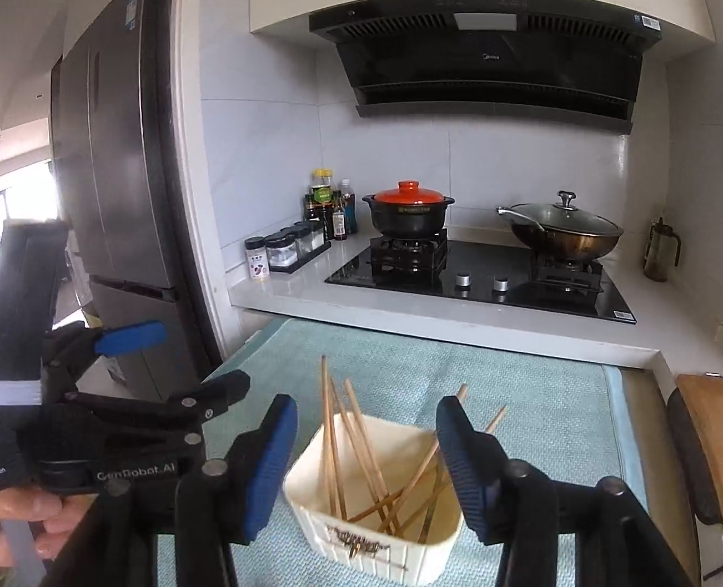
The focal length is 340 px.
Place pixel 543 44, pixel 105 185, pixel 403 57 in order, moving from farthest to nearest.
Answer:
pixel 105 185
pixel 403 57
pixel 543 44

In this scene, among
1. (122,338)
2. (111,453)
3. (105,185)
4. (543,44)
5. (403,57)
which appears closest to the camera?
(111,453)

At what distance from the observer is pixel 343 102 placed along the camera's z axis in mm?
1118

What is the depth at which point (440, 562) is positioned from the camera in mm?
236

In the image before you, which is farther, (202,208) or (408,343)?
(202,208)

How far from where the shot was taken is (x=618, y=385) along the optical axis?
0.49 m

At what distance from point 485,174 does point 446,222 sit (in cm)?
22.5

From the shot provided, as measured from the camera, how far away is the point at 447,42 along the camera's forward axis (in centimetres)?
73.9

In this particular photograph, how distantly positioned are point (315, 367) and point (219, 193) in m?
0.51

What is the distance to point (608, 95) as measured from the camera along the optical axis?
655mm

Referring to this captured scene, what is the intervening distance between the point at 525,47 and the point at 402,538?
3.529 ft

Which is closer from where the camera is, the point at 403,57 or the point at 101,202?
the point at 403,57

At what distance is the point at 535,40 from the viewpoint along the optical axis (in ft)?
2.08

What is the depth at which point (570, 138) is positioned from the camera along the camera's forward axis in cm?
86.8

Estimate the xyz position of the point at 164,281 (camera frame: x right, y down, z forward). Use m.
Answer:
(-0.591, -0.044, 0.905)

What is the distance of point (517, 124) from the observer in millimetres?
924

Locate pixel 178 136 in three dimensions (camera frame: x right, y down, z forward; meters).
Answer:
(-0.427, -0.373, 0.657)

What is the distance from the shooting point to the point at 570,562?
9.48 inches

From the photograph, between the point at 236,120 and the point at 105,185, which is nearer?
the point at 236,120

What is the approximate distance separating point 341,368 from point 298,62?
1035 millimetres

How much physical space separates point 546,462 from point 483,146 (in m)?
0.96

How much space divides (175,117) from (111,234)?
2.008 ft

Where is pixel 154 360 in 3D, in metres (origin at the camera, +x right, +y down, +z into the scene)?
(-0.826, 0.256, 1.163)
